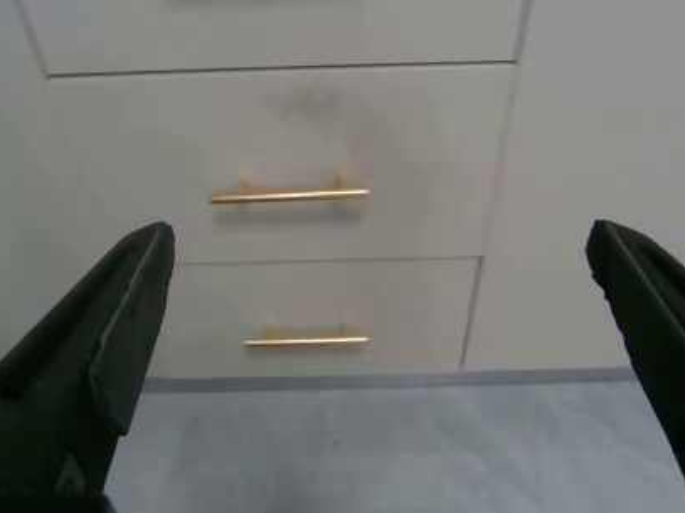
I'd like to know the distance between point (305, 327) and point (578, 76). Use inches.
16.8

What's the depth to point (199, 453) (inches)?
29.4

How far are point (536, 391) and point (9, 61) from each other (inches)?
29.2

Ranking point (9, 61) and point (536, 391) by distance from the camera, which comes out farther?
point (536, 391)

